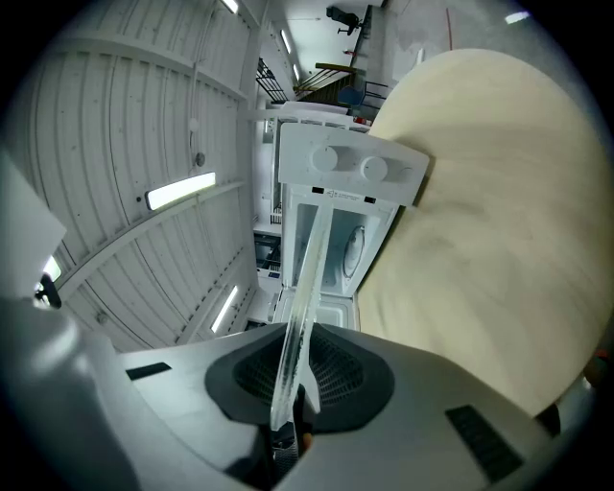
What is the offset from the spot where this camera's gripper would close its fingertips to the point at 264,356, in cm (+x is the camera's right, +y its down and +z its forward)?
(-1.6, 0.6, -3.6)

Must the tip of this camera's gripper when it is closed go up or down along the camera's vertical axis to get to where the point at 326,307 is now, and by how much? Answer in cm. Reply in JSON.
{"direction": "down", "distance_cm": 12.0}

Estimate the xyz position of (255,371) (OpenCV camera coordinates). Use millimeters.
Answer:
(-27, 65, 64)

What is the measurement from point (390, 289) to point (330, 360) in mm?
274

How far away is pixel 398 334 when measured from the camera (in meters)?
0.227

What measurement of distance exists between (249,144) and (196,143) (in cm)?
141.5

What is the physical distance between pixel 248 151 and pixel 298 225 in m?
3.510

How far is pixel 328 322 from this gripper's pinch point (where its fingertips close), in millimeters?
349

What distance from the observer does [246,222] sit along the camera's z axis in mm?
3827

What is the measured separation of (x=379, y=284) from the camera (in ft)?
1.128

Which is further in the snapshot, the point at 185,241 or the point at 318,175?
the point at 185,241

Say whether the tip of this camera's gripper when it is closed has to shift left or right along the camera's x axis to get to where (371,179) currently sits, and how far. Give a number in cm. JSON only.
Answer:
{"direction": "right", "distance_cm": 11.5}

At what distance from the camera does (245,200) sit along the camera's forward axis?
346.5 centimetres

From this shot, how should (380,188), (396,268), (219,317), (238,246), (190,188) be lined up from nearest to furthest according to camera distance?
(380,188) → (396,268) → (190,188) → (219,317) → (238,246)

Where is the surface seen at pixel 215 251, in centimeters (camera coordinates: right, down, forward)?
(-192.8, -1.6, 285.0)

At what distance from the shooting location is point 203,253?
247.5 cm

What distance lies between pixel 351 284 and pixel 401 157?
363mm

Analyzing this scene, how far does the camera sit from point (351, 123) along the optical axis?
2011 mm

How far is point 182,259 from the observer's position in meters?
1.945

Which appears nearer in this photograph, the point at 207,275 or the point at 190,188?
the point at 190,188

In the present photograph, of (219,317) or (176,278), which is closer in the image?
(176,278)

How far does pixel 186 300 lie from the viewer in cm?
209.2

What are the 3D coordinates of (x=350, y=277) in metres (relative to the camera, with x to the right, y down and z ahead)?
(0.145, 0.080, 0.442)

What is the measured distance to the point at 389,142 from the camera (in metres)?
0.174

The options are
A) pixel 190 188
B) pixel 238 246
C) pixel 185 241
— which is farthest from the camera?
pixel 238 246

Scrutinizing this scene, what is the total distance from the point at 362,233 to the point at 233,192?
11.554ft

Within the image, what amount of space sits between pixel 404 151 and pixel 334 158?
117mm
